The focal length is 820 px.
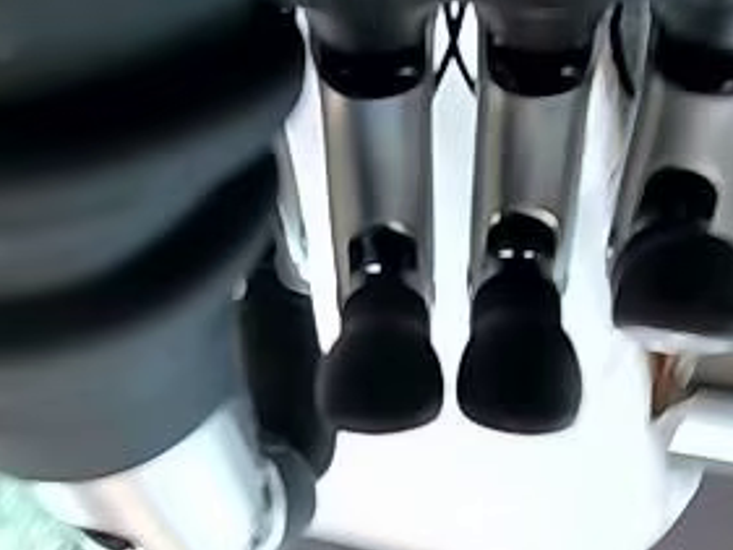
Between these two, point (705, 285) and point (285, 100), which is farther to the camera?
point (705, 285)

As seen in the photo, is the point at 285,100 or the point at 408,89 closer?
the point at 285,100

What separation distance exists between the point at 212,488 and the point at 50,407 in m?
0.032

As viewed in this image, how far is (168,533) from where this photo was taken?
115mm

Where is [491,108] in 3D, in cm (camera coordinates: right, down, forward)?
(1.8, -2.3, 12.2)

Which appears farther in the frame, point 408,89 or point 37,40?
point 408,89

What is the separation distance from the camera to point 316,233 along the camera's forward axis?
210mm

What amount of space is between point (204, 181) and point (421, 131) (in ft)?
0.182

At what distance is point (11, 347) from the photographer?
3.04 inches

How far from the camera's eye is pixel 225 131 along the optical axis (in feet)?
0.236

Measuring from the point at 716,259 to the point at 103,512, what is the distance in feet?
0.289

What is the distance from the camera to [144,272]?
0.262 feet

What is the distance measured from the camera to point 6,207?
66mm

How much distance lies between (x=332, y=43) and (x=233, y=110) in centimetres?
4.6

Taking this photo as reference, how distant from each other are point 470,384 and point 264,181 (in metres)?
0.047

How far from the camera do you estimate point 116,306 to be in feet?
0.259

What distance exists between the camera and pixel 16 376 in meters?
0.080

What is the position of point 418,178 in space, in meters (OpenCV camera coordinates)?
(0.008, -0.014, 0.128)

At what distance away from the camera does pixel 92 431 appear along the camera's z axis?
9.3cm

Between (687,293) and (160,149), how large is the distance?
0.071 m

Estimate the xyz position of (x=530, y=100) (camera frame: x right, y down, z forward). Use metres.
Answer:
(0.023, -0.024, 0.118)
